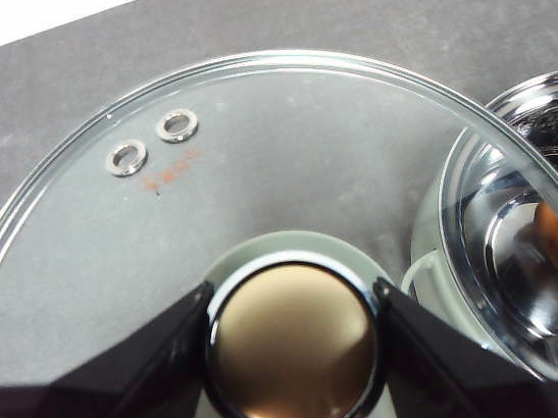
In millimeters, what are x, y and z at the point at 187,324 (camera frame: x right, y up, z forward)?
(-20, -26, 103)

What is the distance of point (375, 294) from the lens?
0.118 metres

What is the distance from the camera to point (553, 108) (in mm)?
330

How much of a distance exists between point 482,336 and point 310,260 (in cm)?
21.5

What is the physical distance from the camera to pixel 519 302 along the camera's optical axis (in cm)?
37.0

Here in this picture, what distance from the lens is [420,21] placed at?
1.746 ft

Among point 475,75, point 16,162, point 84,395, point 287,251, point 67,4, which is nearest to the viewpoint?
point 84,395

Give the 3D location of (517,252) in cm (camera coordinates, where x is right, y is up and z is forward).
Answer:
(20.0, -3.6, 38.5)

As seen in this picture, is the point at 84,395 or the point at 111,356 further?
the point at 111,356

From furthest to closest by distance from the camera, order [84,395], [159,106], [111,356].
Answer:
[159,106] → [111,356] → [84,395]

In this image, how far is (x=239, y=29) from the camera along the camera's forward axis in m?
0.576

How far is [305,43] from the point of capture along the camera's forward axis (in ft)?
1.810

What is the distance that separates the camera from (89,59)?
59.3 cm

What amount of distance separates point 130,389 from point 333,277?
1.93 inches

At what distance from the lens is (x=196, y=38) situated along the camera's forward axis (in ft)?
1.908

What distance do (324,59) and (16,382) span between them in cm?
42.9

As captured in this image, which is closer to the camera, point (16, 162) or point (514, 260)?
point (514, 260)

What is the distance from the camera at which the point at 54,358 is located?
0.441 metres

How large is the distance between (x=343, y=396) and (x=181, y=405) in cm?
3.5

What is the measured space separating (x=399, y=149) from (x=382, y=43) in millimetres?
237

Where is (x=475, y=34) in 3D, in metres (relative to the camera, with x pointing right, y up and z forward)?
(0.220, 0.196, 0.511)

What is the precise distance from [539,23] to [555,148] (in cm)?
21.8
